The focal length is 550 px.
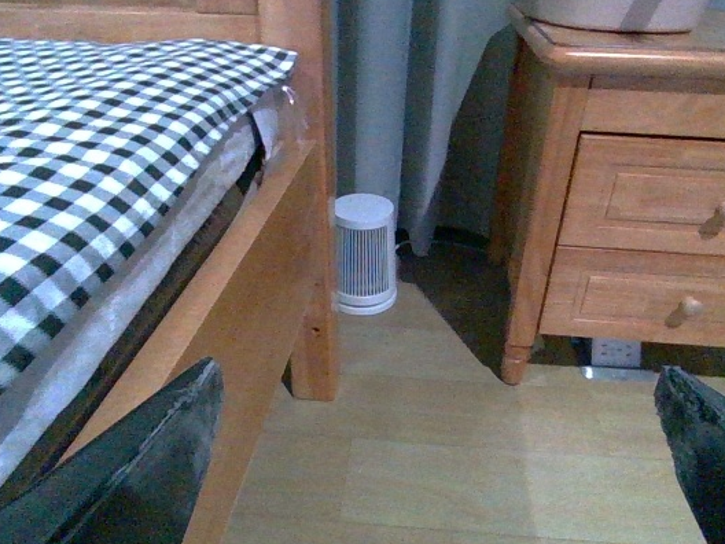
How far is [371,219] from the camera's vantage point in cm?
85.7

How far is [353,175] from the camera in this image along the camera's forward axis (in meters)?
0.917

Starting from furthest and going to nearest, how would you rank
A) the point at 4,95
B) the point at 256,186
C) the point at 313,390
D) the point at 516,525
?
the point at 313,390, the point at 516,525, the point at 256,186, the point at 4,95

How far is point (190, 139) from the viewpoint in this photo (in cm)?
32.6

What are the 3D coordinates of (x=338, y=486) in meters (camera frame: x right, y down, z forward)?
(-0.030, 0.270, 0.691)

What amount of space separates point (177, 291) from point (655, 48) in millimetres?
522

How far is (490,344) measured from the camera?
0.897m

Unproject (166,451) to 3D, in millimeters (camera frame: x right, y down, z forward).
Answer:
(-29, 27, 83)

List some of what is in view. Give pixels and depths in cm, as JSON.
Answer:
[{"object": "black-and-white checked sheet", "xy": [76, 164], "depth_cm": 26.1}]

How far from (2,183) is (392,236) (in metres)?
0.689

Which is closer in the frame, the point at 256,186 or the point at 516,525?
the point at 256,186

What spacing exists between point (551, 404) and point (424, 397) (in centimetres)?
18.3

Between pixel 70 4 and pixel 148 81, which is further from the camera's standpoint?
pixel 70 4

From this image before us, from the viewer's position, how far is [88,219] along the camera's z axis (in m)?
0.242

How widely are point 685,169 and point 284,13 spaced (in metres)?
0.464

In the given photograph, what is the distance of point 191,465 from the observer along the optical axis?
92mm

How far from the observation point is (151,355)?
11.01 inches

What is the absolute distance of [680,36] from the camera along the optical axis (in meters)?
0.615
